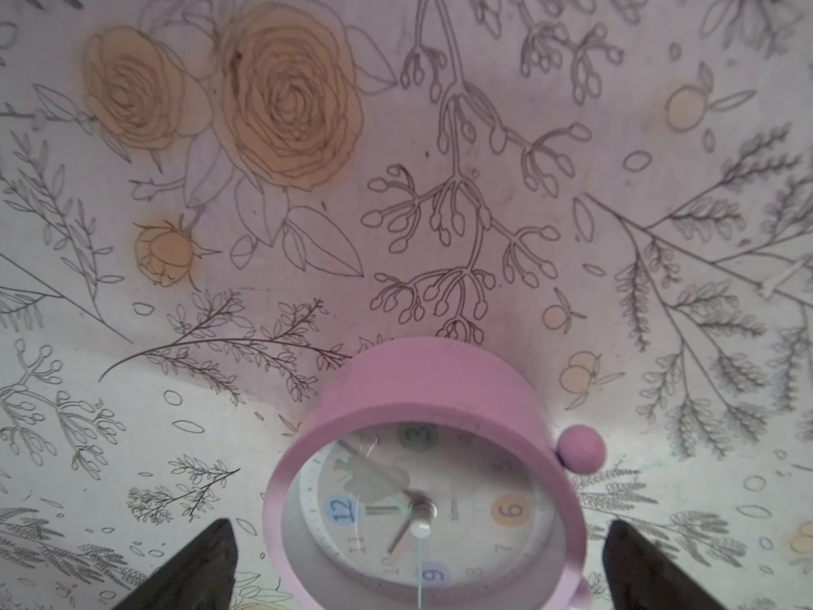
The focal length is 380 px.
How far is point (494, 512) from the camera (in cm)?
10.5
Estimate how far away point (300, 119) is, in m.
0.098
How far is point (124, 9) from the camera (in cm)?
9.2
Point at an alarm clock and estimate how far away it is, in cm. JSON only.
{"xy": [423, 522], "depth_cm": 10.6}
